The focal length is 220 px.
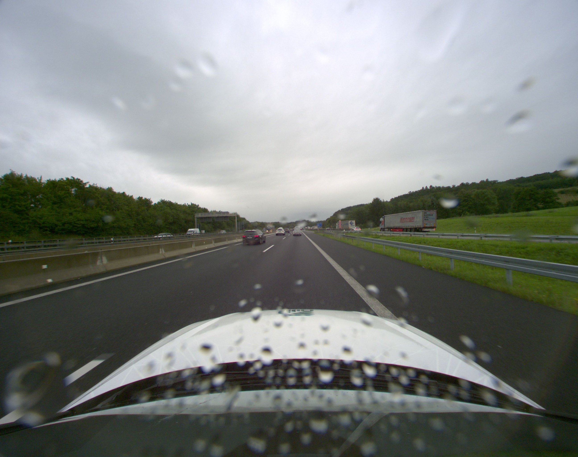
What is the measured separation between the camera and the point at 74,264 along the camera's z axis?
23.4 ft

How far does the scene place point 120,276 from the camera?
7.38m

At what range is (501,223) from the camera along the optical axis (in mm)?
36104

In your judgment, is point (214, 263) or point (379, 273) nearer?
point (379, 273)

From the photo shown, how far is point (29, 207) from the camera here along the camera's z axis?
37.4m

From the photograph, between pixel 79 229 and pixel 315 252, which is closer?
pixel 315 252

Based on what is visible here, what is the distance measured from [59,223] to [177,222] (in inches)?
1470

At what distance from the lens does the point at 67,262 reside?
6.92 meters

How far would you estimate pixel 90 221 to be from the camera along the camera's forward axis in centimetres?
4439

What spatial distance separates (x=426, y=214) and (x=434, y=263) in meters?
33.5

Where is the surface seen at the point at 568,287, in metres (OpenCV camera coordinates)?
(6.67, 1.45, 5.23)

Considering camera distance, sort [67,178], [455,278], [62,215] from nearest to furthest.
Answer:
[455,278] < [62,215] < [67,178]

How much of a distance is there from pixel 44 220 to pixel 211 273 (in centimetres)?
4962

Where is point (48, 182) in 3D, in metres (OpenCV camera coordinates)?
(-46.68, -8.44, 41.34)

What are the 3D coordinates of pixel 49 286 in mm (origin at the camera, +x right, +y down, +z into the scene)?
(-6853, 1646, 6083)

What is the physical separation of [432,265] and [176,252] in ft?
42.8

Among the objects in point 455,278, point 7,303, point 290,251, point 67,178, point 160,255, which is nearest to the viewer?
point 7,303

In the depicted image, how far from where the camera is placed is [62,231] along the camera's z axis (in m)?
41.6

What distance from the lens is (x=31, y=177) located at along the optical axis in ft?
148

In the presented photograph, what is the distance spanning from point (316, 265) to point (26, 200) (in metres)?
56.4

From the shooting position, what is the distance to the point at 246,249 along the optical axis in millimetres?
16593

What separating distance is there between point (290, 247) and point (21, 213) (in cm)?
4983
